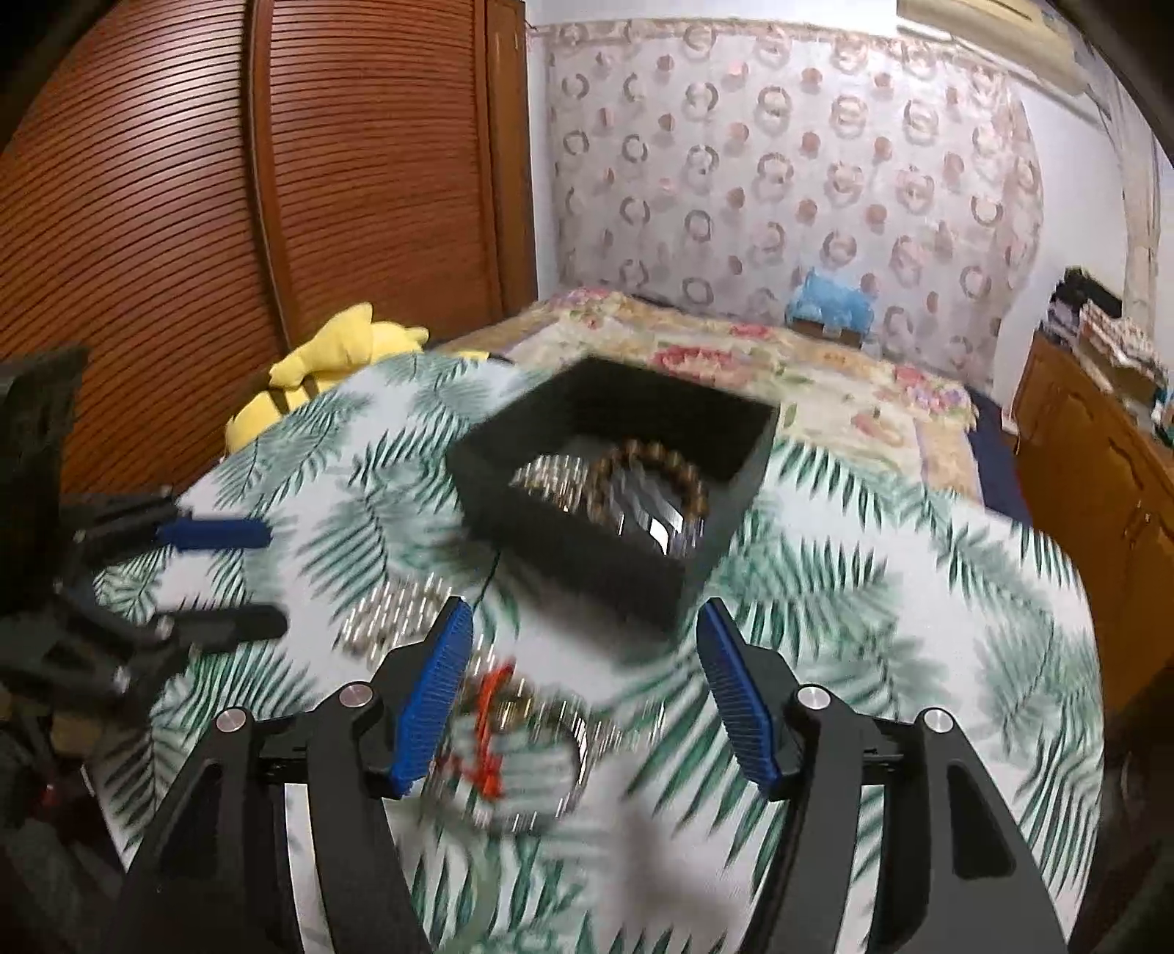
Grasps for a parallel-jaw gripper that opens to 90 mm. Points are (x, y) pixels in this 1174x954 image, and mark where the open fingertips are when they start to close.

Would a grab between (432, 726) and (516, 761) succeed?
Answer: No

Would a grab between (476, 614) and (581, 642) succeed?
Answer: No

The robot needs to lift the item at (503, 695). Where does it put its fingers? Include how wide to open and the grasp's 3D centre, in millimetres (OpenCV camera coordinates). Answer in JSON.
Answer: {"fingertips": [[464, 691], [526, 717]], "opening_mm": 28, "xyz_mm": [-36, 84, 165]}

